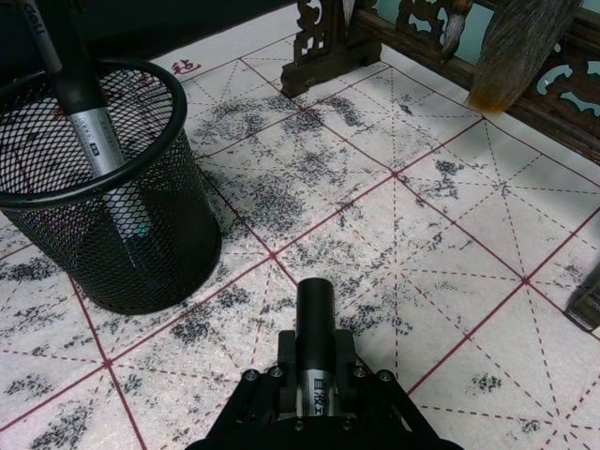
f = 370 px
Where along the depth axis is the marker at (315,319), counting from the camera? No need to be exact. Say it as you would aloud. Sixteen centimetres
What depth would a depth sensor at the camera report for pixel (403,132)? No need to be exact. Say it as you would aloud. Twenty-seven centimetres
